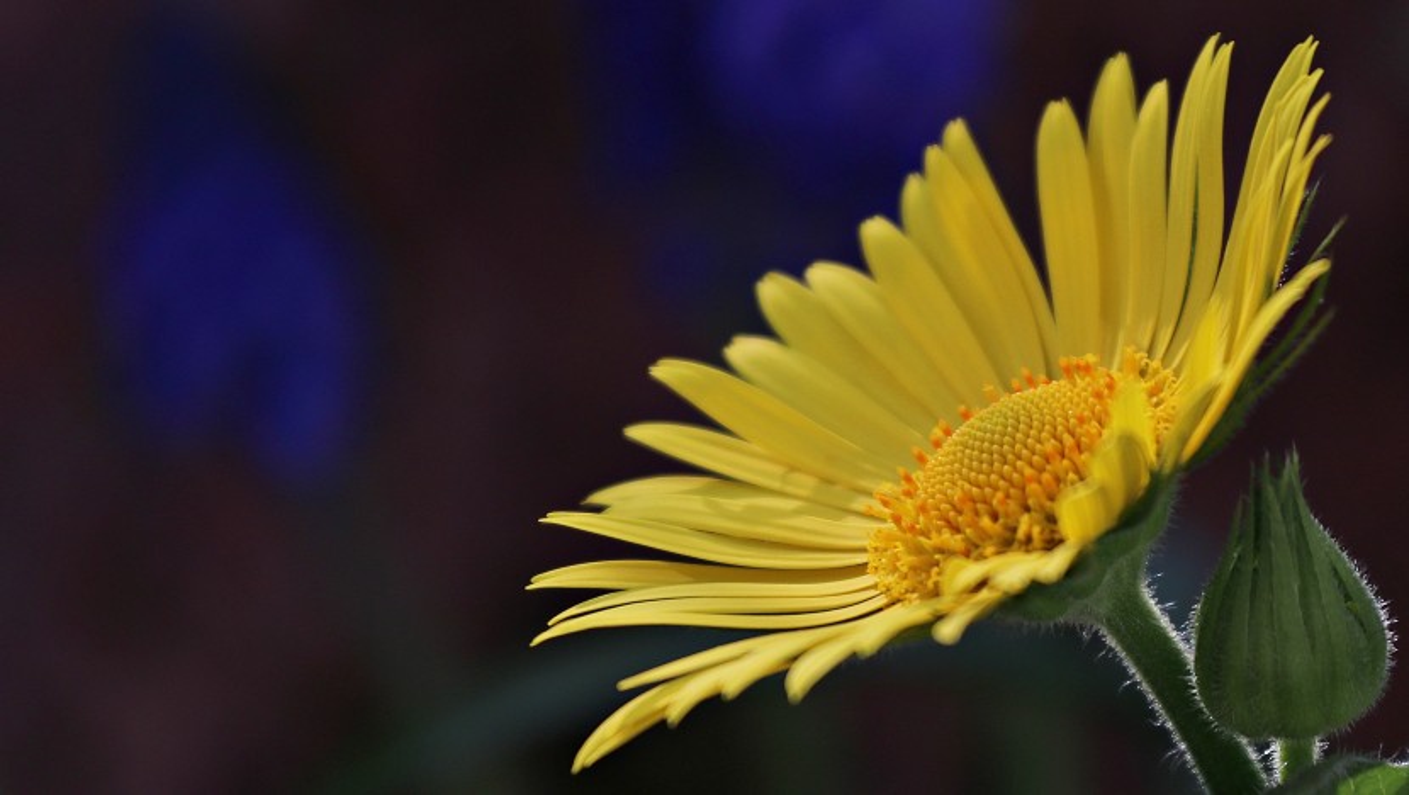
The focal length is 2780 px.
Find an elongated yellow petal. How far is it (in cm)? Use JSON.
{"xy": [707, 542], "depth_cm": 14.1}
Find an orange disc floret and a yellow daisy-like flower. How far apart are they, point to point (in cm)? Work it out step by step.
Orange disc floret: at (1002, 474), depth ≈ 14.2 cm
Yellow daisy-like flower: at (958, 393), depth ≈ 15.3 cm
Offset in the image plane ≈ 0.4 cm
Depth offset = 15.3 − 14.2 = 1.1 cm
Total distance = √(offset in the image plane² + depth offset²) = √(0.4² + 1.1²) = 1.2 cm
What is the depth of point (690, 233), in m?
0.221
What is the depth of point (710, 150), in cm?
21.9
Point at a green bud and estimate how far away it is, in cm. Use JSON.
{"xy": [1285, 622], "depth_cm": 11.7}
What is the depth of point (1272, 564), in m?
0.118
